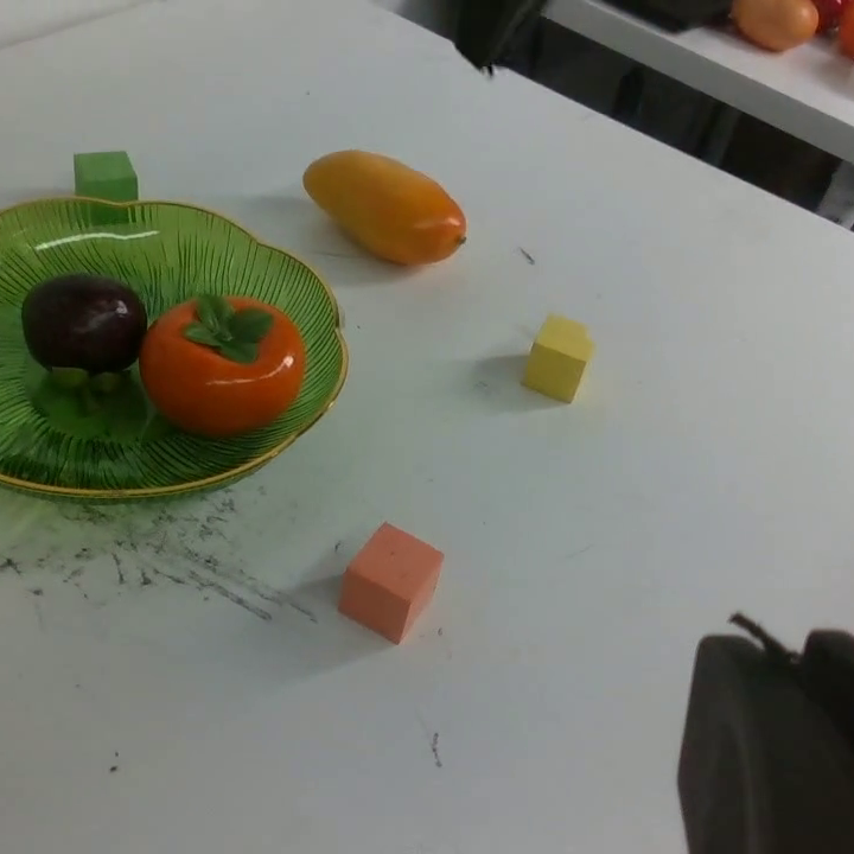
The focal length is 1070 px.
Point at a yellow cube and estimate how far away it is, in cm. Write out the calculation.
Pixel: (560, 357)
Endpoints: (544, 394), (574, 322)
Size in the image = √((574 - 544)² + (394 - 322)²) = 78 px
Physical size ≈ 4.9 cm
Depth = focal length × physical size / size in the image = 1070 × 4.9 / 78 = 67.2 cm
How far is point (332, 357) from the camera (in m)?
0.609
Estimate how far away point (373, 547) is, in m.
0.526
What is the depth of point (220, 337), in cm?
55.7
